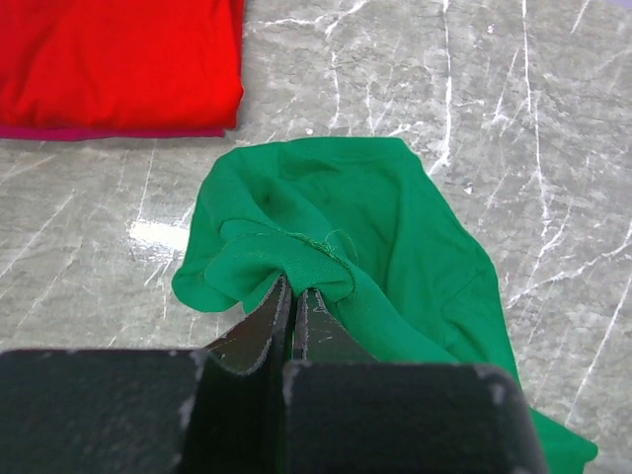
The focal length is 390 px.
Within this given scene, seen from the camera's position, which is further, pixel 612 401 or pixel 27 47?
pixel 612 401

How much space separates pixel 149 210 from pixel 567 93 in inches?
18.73

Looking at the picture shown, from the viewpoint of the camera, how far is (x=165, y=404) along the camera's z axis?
0.101ft

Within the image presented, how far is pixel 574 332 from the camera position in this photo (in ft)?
1.31

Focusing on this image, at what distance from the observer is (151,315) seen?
13.19 inches

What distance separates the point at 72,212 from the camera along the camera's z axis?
336 mm

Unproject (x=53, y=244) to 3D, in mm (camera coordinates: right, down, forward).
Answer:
(-225, 4, 330)

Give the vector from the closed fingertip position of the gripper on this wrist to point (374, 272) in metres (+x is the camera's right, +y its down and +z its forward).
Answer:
(0.061, 0.012, 0.207)

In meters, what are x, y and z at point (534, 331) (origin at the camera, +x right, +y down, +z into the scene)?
(0.226, 0.094, 0.393)

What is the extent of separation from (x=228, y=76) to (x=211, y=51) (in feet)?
0.08

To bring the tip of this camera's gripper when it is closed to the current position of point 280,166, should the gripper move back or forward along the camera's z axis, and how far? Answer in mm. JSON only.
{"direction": "forward", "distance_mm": 203}

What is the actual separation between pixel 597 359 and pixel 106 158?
528 millimetres

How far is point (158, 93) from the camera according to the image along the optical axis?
31.1 cm

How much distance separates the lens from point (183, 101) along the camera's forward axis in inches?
12.39

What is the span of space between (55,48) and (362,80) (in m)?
0.27

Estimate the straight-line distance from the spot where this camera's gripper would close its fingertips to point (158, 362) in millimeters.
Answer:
117

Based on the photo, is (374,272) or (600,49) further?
(600,49)

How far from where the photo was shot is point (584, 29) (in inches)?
18.19

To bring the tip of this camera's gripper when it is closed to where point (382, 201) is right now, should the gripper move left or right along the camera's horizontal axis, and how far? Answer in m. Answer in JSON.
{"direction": "right", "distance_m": 0.071}

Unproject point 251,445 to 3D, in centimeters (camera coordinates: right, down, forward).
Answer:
(-1.0, 3.3, 6.1)

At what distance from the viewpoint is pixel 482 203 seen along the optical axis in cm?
40.5

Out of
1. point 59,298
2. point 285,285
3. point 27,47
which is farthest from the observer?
point 59,298

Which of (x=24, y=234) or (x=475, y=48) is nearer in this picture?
(x=24, y=234)

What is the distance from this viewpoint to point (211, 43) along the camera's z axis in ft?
1.05

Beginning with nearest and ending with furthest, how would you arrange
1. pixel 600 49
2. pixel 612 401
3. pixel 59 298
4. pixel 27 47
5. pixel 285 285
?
1. pixel 285 285
2. pixel 27 47
3. pixel 59 298
4. pixel 612 401
5. pixel 600 49

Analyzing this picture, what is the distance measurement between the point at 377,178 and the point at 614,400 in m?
0.34

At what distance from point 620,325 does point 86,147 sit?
0.57 m
